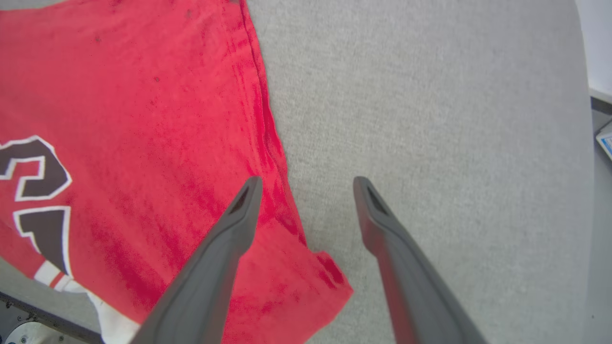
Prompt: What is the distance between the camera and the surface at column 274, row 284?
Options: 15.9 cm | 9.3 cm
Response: 15.9 cm

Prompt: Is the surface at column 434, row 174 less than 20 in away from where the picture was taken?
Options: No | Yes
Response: Yes

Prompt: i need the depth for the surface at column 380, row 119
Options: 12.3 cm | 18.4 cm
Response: 18.4 cm

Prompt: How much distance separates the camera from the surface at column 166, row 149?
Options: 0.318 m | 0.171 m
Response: 0.171 m

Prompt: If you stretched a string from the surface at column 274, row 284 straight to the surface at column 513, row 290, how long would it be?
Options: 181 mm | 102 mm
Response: 181 mm

